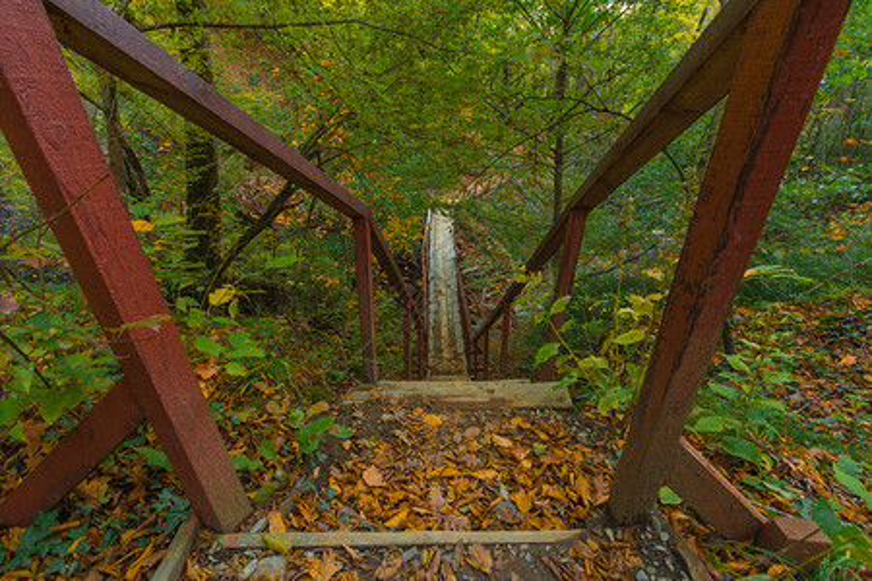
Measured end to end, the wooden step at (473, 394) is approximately 1.02 m.
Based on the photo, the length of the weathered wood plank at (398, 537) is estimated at 1.09 m.
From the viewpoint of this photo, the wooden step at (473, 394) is 2.18 m away.
